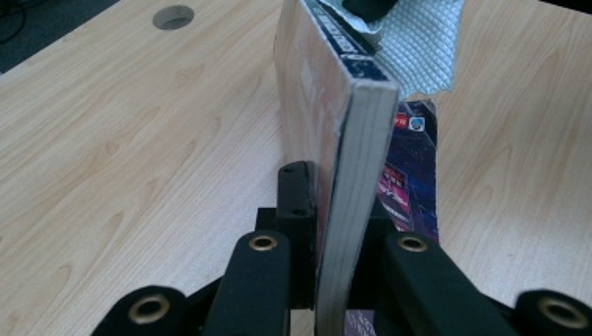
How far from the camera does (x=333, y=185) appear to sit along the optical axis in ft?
0.22

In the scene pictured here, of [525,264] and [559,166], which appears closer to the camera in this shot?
[525,264]

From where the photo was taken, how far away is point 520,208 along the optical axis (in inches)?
10.19

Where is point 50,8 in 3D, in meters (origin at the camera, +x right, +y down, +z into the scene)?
(-1.153, -0.749, 1.547)

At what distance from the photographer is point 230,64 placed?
352 mm

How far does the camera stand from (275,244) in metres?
0.07

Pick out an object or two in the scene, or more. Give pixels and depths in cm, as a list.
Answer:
- book (344, 210): 6.8 cm

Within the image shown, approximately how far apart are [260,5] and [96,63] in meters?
0.20

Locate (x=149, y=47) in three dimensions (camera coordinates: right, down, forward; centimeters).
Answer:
(-16.3, -13.3, 37.0)

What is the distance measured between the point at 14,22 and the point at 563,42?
78.44 inches

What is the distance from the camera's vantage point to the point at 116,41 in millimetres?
377

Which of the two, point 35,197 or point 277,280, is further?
point 35,197

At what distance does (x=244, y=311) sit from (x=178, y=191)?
0.23m

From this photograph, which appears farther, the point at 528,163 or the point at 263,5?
the point at 263,5

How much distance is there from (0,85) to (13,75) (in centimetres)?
1.5

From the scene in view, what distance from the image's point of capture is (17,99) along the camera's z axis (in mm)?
331

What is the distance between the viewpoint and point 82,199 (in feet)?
0.88

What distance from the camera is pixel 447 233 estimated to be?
249 mm
